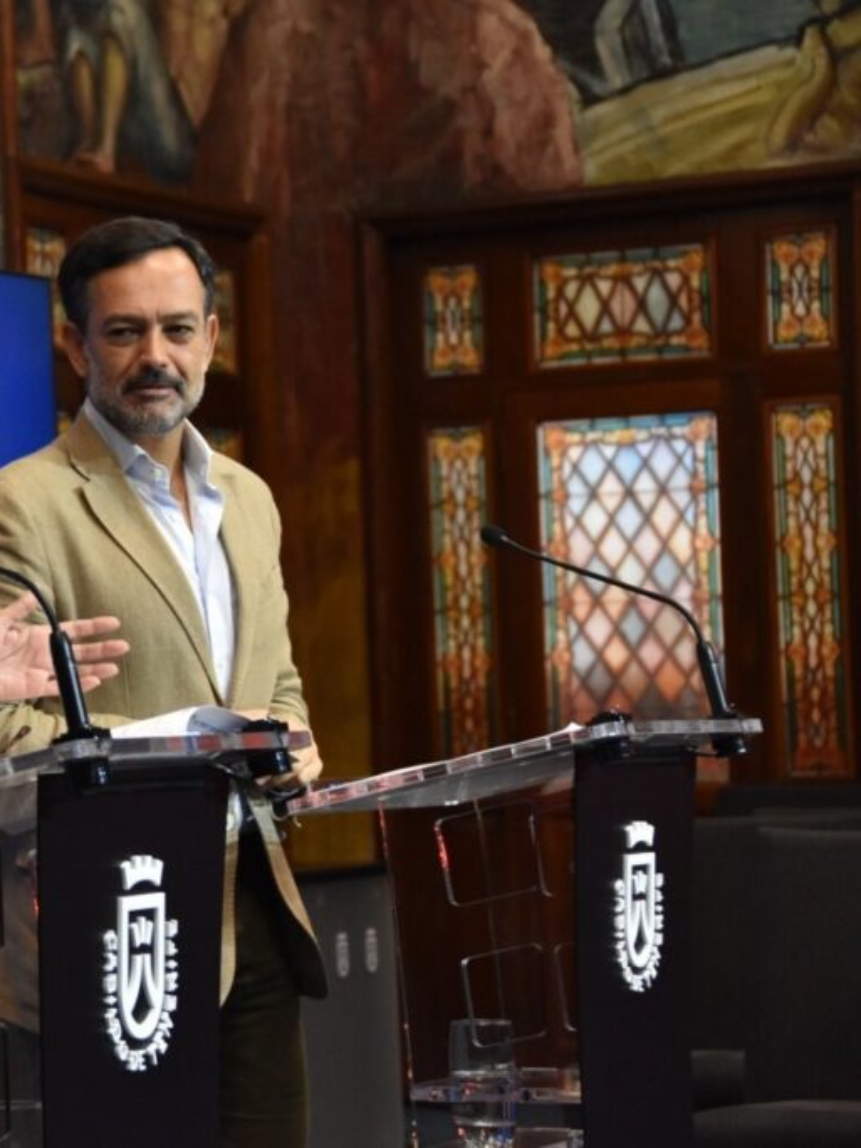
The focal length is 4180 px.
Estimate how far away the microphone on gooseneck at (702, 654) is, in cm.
536.1
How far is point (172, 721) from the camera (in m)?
4.008
